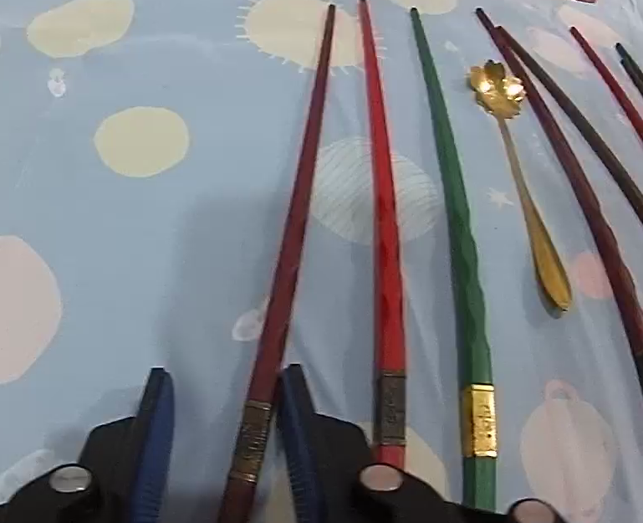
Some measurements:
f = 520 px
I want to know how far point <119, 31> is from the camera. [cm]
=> 20.4 cm
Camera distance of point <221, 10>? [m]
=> 0.222 m
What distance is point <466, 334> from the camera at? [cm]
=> 14.5 cm
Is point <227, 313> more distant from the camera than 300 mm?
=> Nope
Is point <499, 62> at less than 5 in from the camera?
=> Nope
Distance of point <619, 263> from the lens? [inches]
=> 6.7 in
